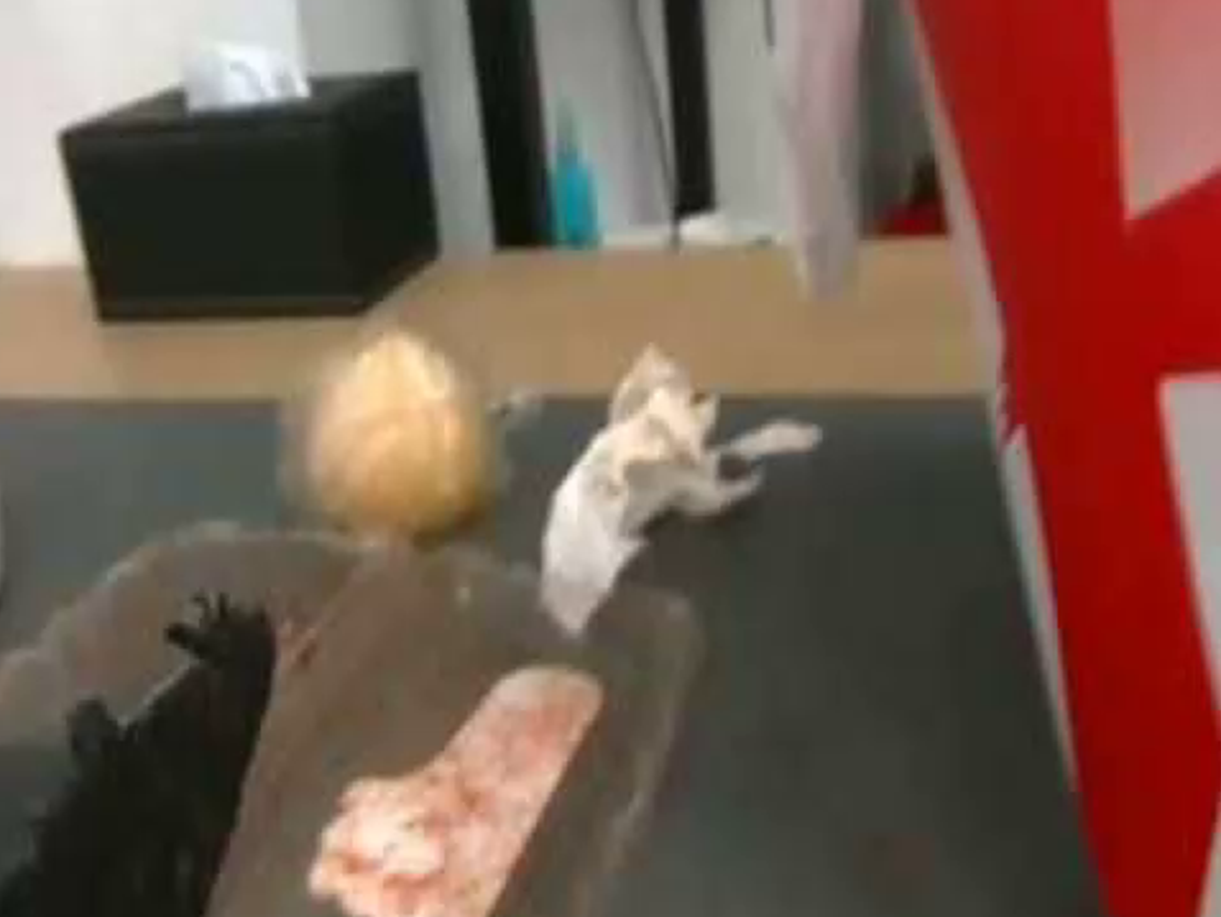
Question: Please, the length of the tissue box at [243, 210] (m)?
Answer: 0.231m

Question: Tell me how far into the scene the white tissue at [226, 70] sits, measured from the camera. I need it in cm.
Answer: 82.9cm

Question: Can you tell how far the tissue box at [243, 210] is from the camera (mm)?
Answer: 799mm

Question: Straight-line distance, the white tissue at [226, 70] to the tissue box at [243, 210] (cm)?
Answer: 8.7cm

